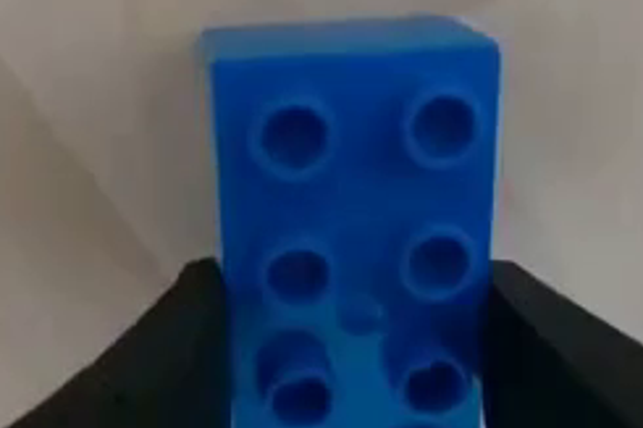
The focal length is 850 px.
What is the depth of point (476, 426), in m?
0.103
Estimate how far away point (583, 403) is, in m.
0.071
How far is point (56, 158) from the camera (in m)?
0.112
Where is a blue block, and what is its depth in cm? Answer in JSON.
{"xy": [352, 103], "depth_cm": 8.9}
